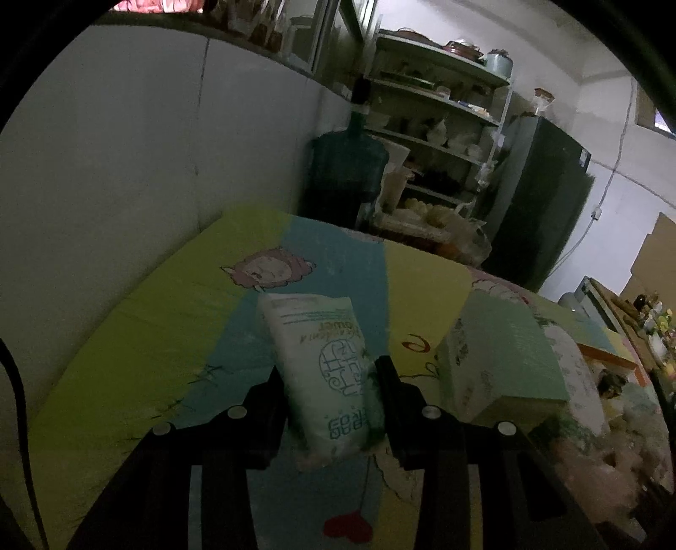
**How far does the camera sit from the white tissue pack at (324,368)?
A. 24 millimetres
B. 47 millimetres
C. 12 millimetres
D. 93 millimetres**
D. 93 millimetres

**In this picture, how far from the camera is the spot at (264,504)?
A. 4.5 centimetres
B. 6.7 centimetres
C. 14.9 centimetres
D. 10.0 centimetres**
D. 10.0 centimetres

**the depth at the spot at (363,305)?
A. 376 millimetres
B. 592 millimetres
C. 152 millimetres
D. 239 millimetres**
D. 239 millimetres

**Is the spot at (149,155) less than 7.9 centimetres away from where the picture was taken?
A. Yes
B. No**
B. No

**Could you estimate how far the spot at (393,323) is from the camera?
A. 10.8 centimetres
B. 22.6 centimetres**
B. 22.6 centimetres

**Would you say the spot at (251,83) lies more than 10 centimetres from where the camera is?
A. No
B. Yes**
B. Yes

